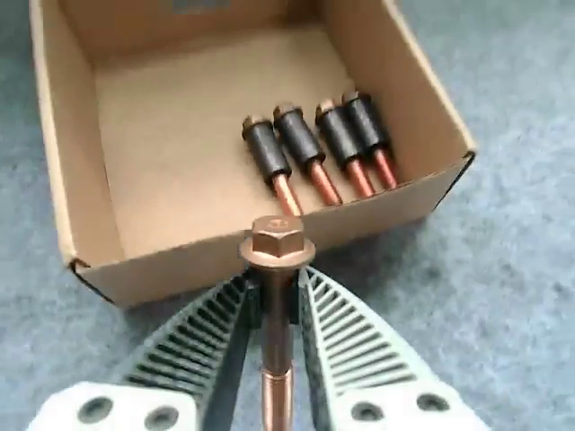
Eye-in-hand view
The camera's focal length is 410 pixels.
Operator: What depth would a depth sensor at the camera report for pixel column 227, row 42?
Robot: About 27.8cm.
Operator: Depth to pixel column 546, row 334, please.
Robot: About 21.7cm.
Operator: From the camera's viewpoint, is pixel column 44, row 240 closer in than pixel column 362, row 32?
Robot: Yes.
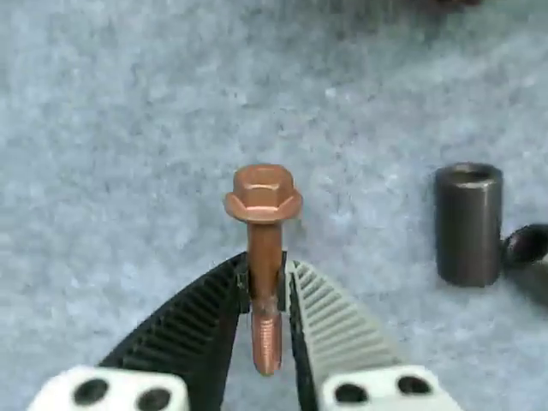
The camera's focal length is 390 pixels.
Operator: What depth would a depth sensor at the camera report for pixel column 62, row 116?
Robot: About 11.1cm.
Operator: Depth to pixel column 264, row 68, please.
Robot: About 10.6cm.
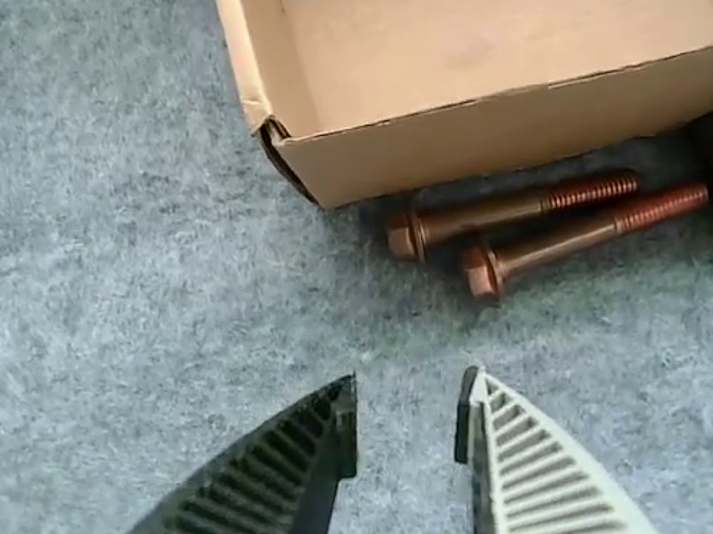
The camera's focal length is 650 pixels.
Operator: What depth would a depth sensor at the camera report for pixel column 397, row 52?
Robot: About 18.1cm.
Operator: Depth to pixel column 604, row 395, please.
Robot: About 17.2cm.
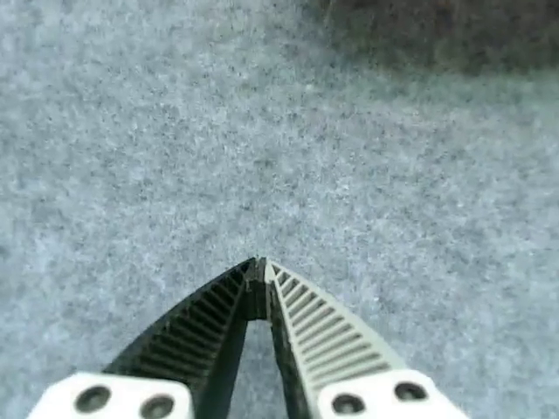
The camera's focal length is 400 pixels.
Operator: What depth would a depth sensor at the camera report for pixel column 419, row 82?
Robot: About 13.9cm.
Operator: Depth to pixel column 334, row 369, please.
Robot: About 9.1cm.
